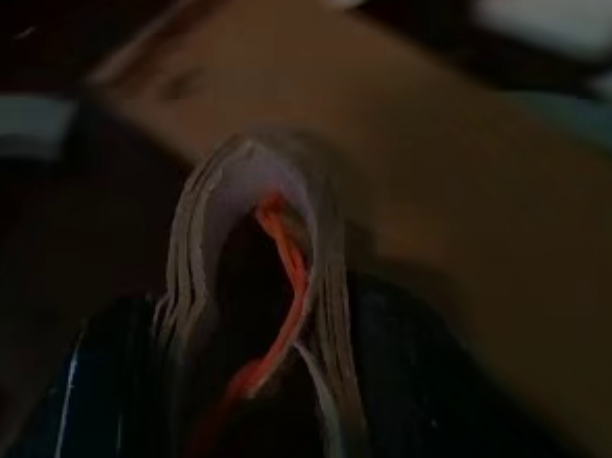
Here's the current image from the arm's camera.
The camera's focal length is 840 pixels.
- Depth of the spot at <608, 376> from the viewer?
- 5 inches.
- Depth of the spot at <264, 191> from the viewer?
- 5 inches.
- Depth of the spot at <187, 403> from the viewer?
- 4 inches.
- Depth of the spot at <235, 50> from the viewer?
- 7 inches.
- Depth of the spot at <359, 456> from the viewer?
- 3 inches.
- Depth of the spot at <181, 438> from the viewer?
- 4 inches.
